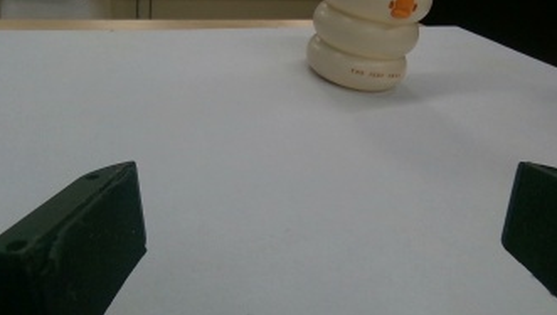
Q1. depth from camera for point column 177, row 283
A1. 15.7 cm

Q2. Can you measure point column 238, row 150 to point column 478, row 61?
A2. 42.8 cm

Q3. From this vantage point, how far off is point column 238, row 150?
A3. 24.5 cm

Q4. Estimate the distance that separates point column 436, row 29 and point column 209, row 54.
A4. 43.8 cm

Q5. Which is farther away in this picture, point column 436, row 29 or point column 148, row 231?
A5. point column 436, row 29

